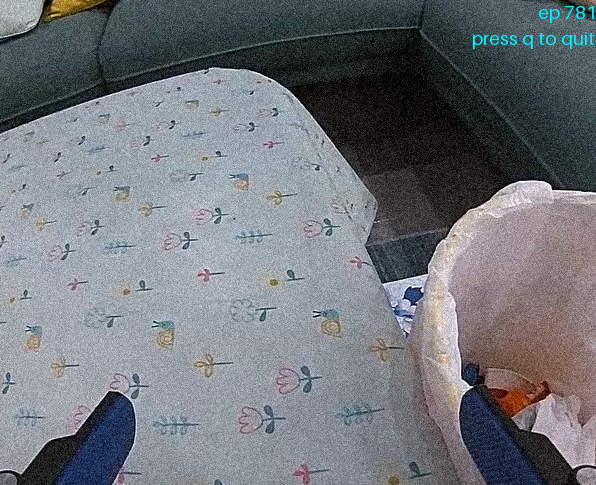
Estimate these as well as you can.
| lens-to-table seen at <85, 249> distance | 11.4 inches |
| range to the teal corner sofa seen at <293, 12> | 30.6 inches |
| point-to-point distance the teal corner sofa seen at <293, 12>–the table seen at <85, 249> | 27.2 inches |
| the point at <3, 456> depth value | 7.4 inches |
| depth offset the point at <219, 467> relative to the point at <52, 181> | -6.1 inches |
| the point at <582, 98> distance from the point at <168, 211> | 22.8 inches |
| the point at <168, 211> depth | 12.1 inches |
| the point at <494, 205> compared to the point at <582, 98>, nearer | the point at <494, 205> |
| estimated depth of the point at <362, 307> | 9.8 inches |
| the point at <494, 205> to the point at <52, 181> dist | 14.4 inches |
